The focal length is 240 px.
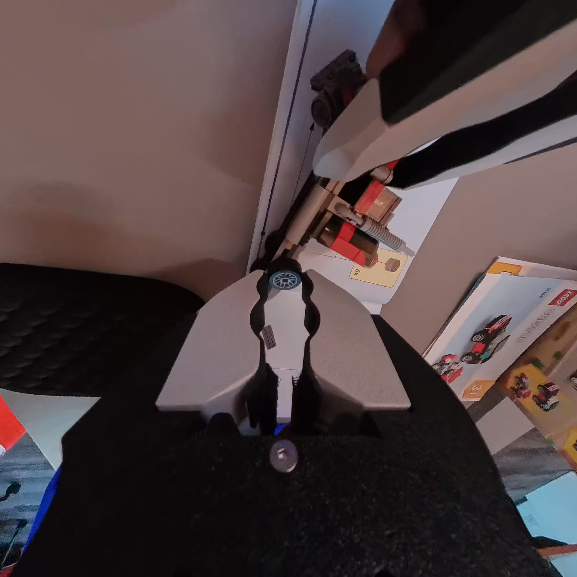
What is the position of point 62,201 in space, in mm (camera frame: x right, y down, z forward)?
(-135, -52, 145)

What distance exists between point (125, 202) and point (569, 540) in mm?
5922

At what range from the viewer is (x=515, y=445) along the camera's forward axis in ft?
8.095

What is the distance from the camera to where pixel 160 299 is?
0.175 metres

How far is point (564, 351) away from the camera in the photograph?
0.252 metres

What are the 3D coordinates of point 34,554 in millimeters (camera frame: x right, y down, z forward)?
(-43, 45, 41)

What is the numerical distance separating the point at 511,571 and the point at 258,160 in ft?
0.557

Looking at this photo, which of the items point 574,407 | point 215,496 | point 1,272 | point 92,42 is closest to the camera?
point 215,496

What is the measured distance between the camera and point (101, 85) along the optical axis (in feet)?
0.388

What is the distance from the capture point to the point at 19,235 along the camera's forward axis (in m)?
0.153

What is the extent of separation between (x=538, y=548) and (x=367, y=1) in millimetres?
2682

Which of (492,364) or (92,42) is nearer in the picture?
(92,42)

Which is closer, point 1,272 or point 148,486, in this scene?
point 148,486

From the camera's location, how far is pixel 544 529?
11.219ft

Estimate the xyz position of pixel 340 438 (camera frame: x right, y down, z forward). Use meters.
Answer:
(0.011, 0.033, 0.053)

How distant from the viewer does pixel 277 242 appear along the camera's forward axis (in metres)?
0.149

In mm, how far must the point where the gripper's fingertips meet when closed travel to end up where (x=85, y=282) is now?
138

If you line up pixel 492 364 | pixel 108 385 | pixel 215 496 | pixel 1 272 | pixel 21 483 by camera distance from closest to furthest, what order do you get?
pixel 215 496 < pixel 1 272 < pixel 108 385 < pixel 492 364 < pixel 21 483

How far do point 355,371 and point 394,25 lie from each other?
3.98 inches

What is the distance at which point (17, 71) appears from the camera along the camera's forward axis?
0.368 ft

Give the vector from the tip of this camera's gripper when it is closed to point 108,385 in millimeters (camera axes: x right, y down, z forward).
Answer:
(-155, 93, 67)

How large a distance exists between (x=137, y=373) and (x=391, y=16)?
12.8 cm

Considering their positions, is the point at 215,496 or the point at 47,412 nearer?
the point at 215,496

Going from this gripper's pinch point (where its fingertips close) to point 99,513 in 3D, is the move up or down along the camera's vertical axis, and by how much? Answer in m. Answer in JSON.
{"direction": "down", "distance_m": 0.047}

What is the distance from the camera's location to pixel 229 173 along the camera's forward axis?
0.147 meters

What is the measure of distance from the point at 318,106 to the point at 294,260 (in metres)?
0.080

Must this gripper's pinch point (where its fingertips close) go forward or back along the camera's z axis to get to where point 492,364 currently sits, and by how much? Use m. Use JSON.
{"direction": "forward", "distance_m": 0.152}
